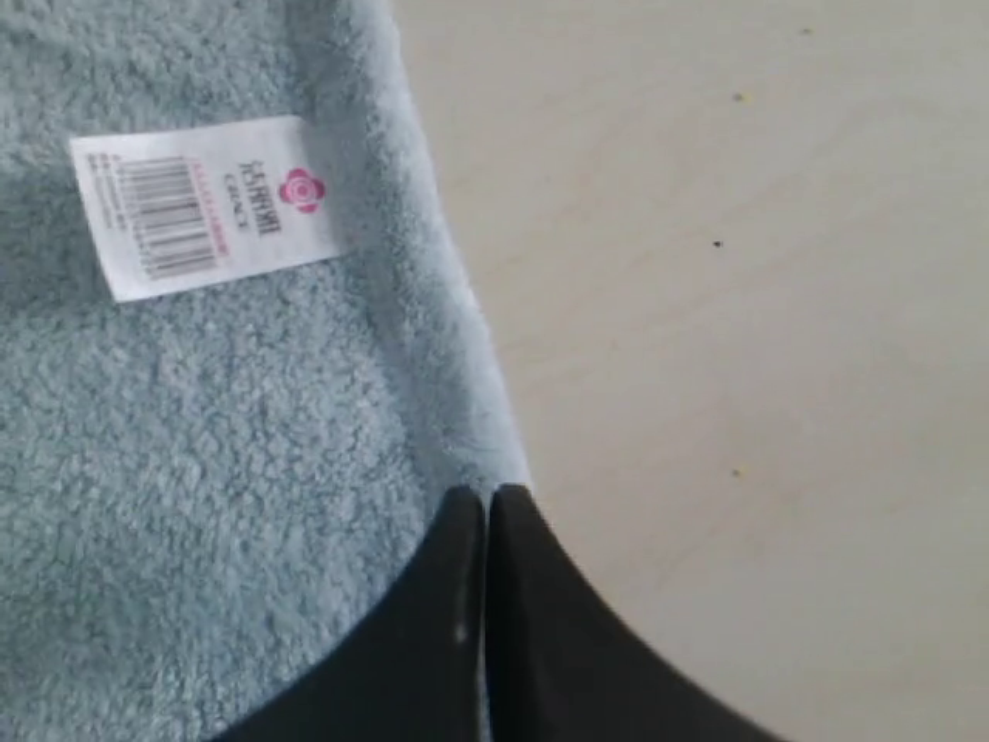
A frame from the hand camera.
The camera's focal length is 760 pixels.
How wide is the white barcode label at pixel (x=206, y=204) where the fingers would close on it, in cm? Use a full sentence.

The white barcode label at pixel (x=206, y=204) is roughly 3.2 centimeters across.

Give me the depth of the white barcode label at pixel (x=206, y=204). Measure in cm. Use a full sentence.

Seen from the camera, the white barcode label at pixel (x=206, y=204) lies at a depth of 15.9 centimeters.

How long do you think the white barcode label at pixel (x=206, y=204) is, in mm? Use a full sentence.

The length of the white barcode label at pixel (x=206, y=204) is about 47 millimeters.

